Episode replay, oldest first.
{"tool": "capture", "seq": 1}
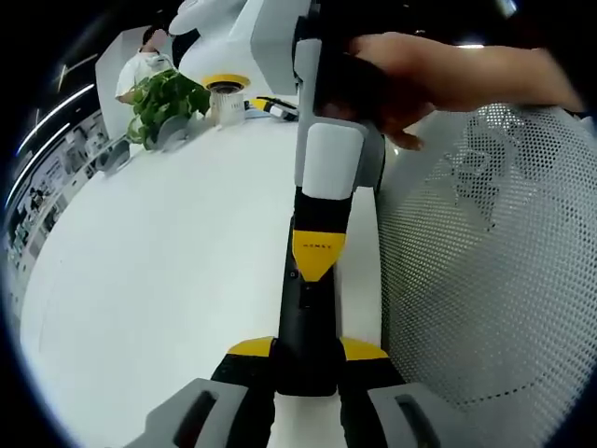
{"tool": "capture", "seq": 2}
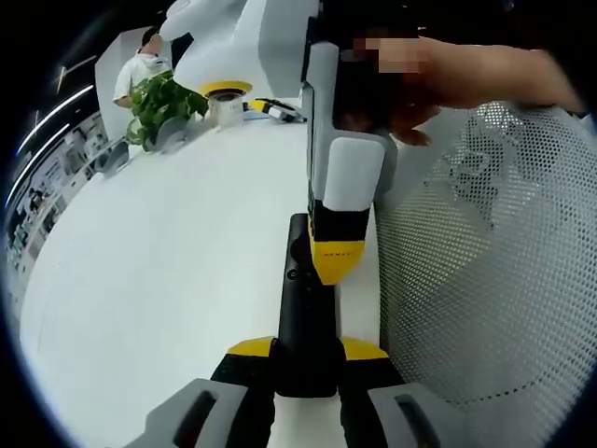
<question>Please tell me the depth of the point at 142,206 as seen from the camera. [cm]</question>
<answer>22.9 cm</answer>
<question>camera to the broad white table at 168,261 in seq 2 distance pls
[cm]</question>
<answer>16.3 cm</answer>
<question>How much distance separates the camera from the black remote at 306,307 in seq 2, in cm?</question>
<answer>11.8 cm</answer>
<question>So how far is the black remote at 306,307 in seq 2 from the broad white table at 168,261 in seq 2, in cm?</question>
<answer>15.0 cm</answer>
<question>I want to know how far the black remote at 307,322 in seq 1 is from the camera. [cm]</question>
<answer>11.3 cm</answer>
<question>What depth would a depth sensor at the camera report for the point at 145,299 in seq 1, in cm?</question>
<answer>13.3 cm</answer>
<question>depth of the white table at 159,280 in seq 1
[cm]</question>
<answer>14.8 cm</answer>
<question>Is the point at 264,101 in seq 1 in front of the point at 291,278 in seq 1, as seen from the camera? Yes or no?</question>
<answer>no</answer>
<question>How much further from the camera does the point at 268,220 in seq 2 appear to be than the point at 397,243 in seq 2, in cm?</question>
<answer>2.6 cm</answer>
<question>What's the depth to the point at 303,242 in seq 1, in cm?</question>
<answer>9.6 cm</answer>
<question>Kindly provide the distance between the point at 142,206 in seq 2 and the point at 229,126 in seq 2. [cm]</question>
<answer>34.4 cm</answer>
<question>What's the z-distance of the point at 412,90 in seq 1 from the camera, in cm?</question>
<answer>6.4 cm</answer>
